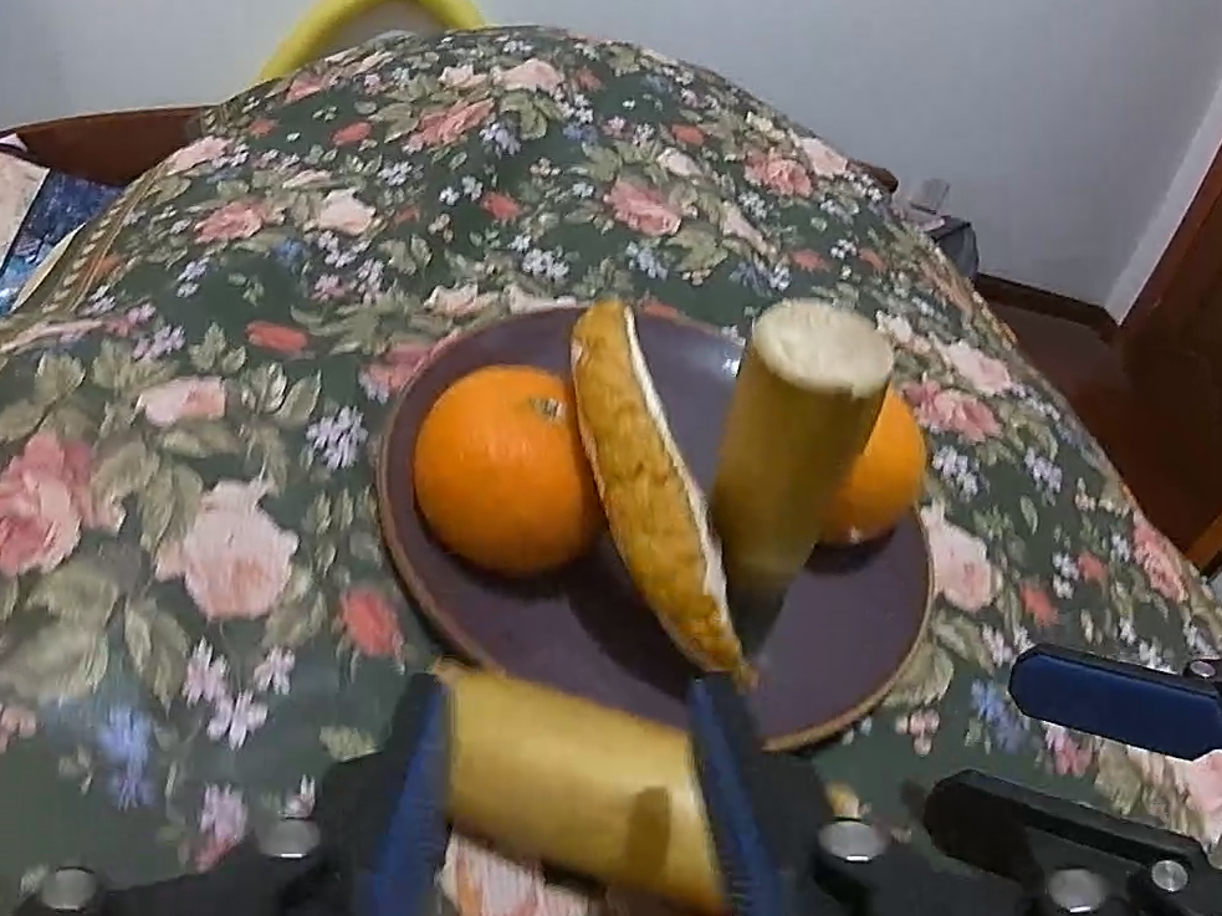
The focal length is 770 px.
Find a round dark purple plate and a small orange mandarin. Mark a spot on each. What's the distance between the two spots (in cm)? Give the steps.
Round dark purple plate: at (576, 629), depth ~ 22.5 cm
Small orange mandarin: at (507, 494), depth ~ 20.6 cm
Offset in the image plane ~ 4.4 cm
Depth offset = 22.5 - 20.6 = 1.9 cm
Distance = sqrt(offset in the image plane**2 + depth offset**2) = sqrt(4.4**2 + 1.9**2) = 4.8 cm
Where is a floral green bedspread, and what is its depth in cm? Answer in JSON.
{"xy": [86, 600], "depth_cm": 17.8}
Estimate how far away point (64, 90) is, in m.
1.094
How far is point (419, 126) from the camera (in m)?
0.484
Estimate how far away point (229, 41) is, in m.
1.127
